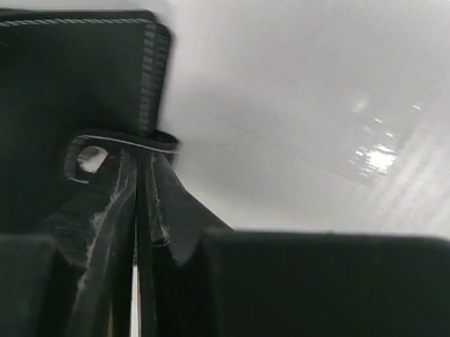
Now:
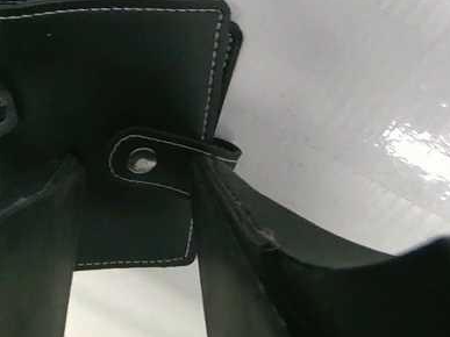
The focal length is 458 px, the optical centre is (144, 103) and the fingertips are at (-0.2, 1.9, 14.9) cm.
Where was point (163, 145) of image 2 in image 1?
[108, 143]
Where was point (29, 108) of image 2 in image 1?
out of view
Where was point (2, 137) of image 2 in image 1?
out of view
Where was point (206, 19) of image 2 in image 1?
[137, 28]
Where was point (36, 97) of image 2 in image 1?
out of view
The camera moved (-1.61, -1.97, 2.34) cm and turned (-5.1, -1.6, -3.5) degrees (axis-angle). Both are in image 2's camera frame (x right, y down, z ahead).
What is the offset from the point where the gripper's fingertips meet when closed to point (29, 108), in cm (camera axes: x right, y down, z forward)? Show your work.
In image 1: out of view, so can't triangulate
Estimated depth ~ 13.7 cm
Right of the camera = (x - centre x) * depth / focal length = (29 - 144) * 13.7 / 458 = -3.4 cm
Down from the camera = (y - centre y) * depth / focal length = (108 - 103) * 13.7 / 458 = 0.1 cm
From the fingertips = (right, down, depth) - fingertips = (-3.4, 0.1, 13.7) - (-0.2, 1.9, 14.9) = (-3.2, -1.8, -1.2) cm
Between the fingers? no
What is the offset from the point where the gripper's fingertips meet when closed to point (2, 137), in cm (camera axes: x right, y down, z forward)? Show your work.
In image 1: out of view, so can't triangulate
Estimated depth ~ 14.1 cm
Right of the camera = (x - centre x) * depth / focal length = (2 - 144) * 14.1 / 458 = -4.4 cm
Down from the camera = (y - centre y) * depth / focal length = (137 - 103) * 14.1 / 458 = 1.0 cm
From the fingertips = (right, down, depth) - fingertips = (-4.4, 1.0, 14.1) - (-0.2, 1.9, 14.9) = (-4.2, -0.9, -0.8) cm
Between the fingers? maybe
